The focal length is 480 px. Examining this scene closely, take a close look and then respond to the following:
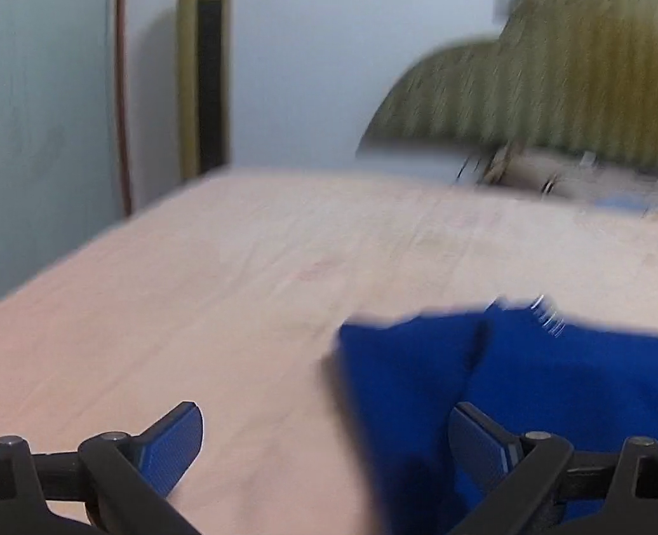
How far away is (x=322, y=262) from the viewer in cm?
39.4

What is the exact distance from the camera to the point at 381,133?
1.356m

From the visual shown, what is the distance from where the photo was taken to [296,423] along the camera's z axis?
21.7 centimetres

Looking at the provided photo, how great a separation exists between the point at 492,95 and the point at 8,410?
55.68 inches

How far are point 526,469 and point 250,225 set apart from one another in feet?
1.358

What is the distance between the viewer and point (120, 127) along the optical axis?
51.67 inches

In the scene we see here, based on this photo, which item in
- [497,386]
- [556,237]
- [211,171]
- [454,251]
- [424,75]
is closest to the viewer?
[497,386]

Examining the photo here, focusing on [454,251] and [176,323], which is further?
[454,251]

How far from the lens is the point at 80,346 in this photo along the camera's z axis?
258 mm

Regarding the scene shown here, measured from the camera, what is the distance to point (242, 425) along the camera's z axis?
8.35 inches

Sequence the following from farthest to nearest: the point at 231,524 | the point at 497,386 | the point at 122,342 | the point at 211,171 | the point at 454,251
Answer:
1. the point at 211,171
2. the point at 454,251
3. the point at 122,342
4. the point at 497,386
5. the point at 231,524

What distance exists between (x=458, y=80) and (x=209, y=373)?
128.5 cm

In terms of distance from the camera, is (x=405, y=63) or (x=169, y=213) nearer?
(x=169, y=213)

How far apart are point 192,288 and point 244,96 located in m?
1.134

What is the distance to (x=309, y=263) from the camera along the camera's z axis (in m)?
0.389

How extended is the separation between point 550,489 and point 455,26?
1.459m

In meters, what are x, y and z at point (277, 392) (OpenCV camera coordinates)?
(-0.027, 0.064, 0.237)

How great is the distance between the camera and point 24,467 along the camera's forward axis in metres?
0.073

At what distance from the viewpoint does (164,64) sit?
128.6 cm

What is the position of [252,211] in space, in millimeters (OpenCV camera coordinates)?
(-83, -61, 511)

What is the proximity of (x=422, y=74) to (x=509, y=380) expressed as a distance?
1.243 m

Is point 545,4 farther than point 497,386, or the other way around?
point 545,4

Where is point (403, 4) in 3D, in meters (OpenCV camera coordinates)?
(0.218, -0.777, 1.242)
